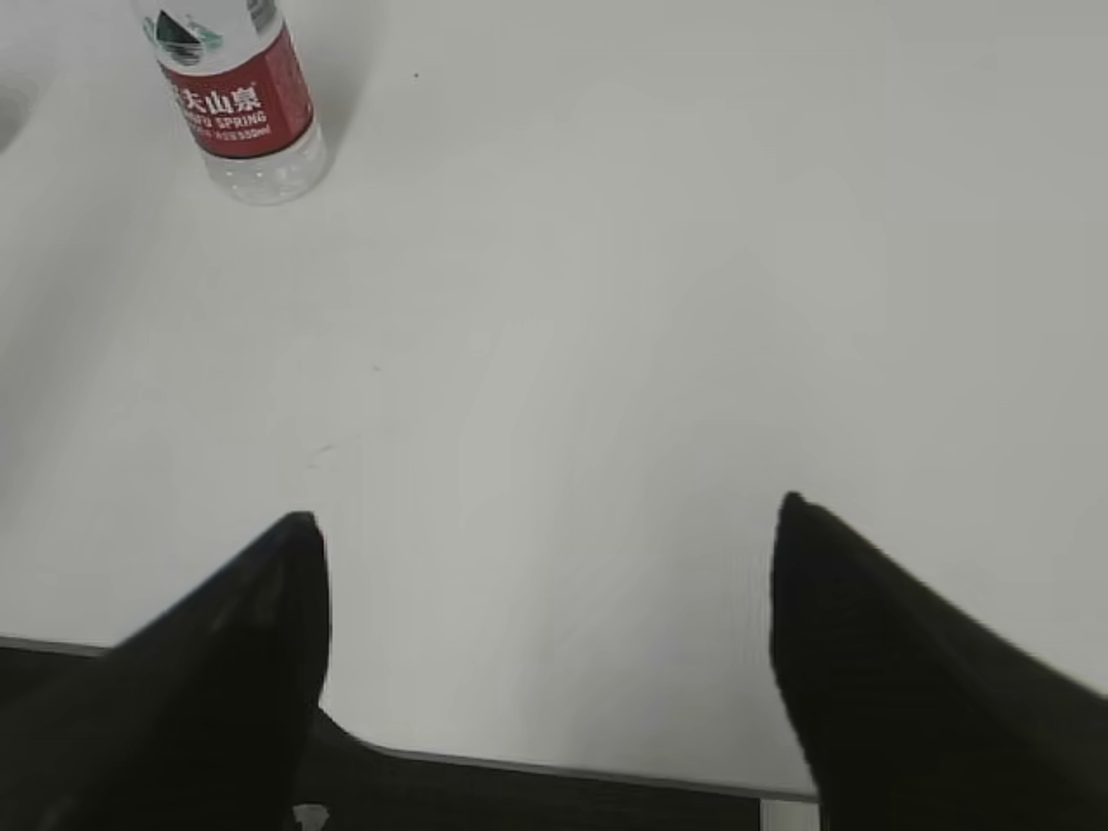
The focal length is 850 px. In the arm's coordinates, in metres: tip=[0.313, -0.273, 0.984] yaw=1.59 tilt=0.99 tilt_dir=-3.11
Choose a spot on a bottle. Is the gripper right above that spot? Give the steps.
Bottle: at (229, 61)
Going straight down, the gripper lands at: (558, 778)
Gap right in the image ~ -0.139 m
Gap up in the image ~ 0.283 m
Image right, in the arm's axes = (cos(yaw), sin(yaw)) = (cos(1.59), sin(1.59)) = (-0.019, 1.000)
Image up, in the arm's axes = (-sin(yaw), cos(yaw)) = (-1.000, -0.019)
Move = gap right * image right + gap up * image up = -0.139 * (-0.019, 1.000) + 0.283 * (-1.000, -0.019) = (-0.280, -0.144) m
New position = tip + move = (0.313, -0.273) + (-0.280, -0.144) = (0.033, -0.417) m
Length of the move = sqrt((-0.280)**2 + (-0.144)**2) = 0.315 m
Lined up (within 0.02 m)? 0.315 >= 0.02, so no
